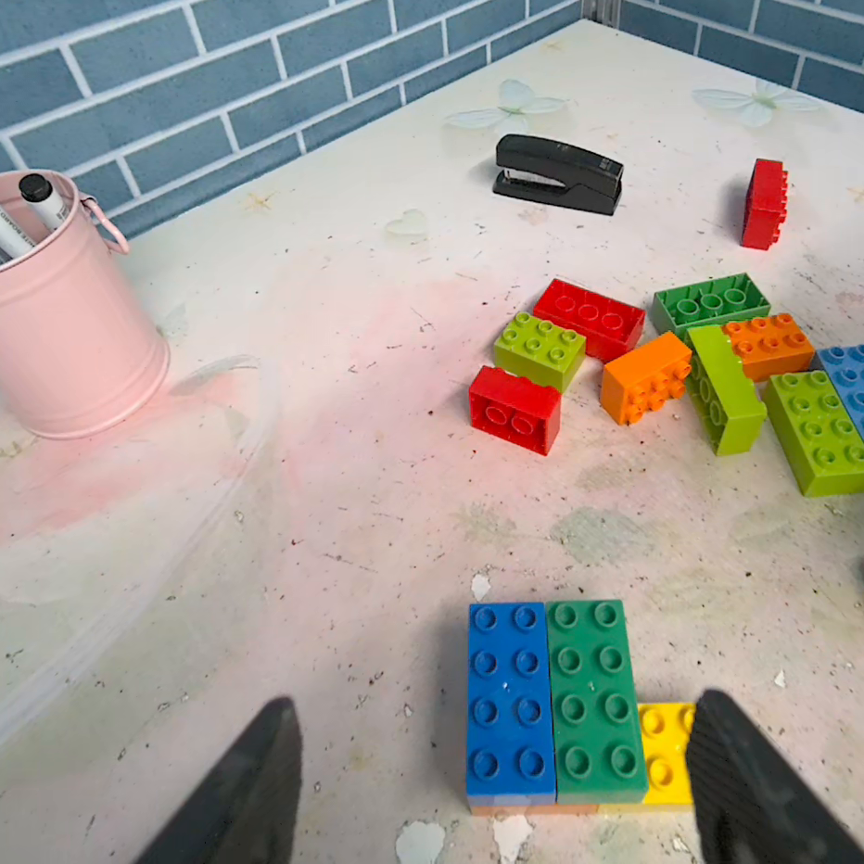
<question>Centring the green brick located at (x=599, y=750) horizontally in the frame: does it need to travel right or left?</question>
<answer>left</answer>
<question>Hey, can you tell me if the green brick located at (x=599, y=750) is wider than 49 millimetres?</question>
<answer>no</answer>
